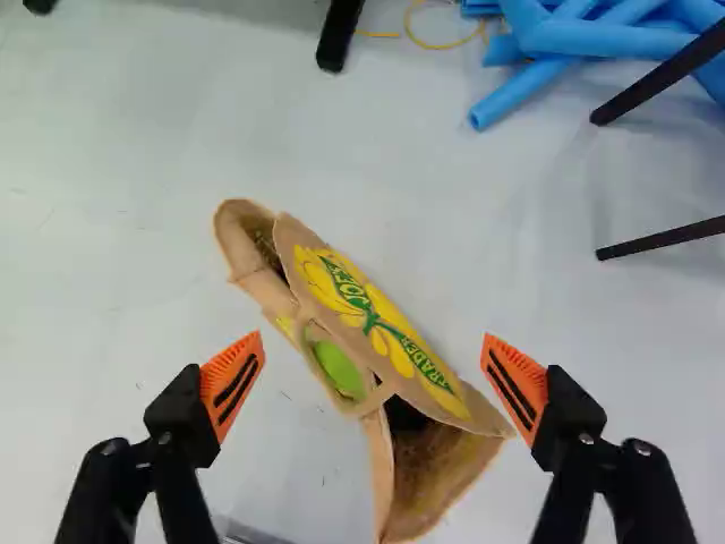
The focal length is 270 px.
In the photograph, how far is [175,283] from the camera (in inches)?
25.62

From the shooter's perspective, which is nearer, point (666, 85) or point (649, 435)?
point (666, 85)

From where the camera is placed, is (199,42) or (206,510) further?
(199,42)

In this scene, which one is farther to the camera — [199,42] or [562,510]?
[199,42]

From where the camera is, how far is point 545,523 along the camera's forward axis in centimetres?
7.9

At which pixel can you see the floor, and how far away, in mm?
[114, 248], 655 mm

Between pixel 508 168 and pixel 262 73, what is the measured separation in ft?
2.209

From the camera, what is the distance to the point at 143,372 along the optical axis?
638mm

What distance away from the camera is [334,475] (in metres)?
0.609

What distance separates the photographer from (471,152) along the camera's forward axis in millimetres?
675

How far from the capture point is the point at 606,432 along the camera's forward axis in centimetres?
62.1

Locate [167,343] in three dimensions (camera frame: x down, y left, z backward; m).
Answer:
(0.145, 0.491, -0.642)

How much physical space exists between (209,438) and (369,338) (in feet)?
0.825

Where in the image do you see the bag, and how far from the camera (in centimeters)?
[385,334], 38.5 centimeters

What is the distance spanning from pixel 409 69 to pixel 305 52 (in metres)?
0.274

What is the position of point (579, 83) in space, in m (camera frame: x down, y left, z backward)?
(-0.529, -0.546, -0.696)

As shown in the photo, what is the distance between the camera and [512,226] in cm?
66.1

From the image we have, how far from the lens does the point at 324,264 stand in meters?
0.457

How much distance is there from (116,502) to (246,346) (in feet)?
0.262
